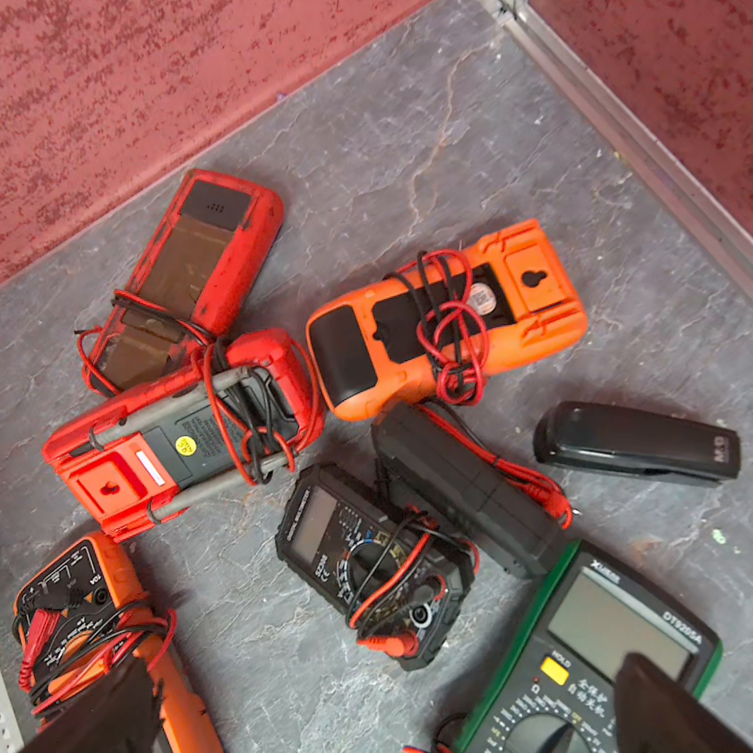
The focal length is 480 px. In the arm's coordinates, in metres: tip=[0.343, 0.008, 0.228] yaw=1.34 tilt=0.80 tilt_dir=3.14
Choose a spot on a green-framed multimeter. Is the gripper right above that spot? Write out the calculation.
Green-framed multimeter: pixel (587, 696)
Going straight down, the gripper lands at: (453, 619)
Offset right in the picture ≈ 0.065 m
Offset up in the picture ≈ -0.035 m
Picture right, in the arm's axes = (cos(yaw), sin(yaw)) = (cos(1.34), sin(1.34)) = (0.229, 0.973)
Picture up, in the arm's axes = (-sin(yaw), cos(yaw)) = (-0.973, 0.229)
Move = offset right × picture right + offset up × picture up = 0.065 × (0.229, 0.973) + (-0.035) × (-0.973, 0.229) = (0.049, 0.055) m
New position = tip + move = (0.343, 0.008) + (0.049, 0.055) = (0.392, 0.063) m
Length of the move = √(0.049² + 0.055²) = 0.074 m
Lined up (within 0.02 m)? 0.074 ≥ 0.02, so no
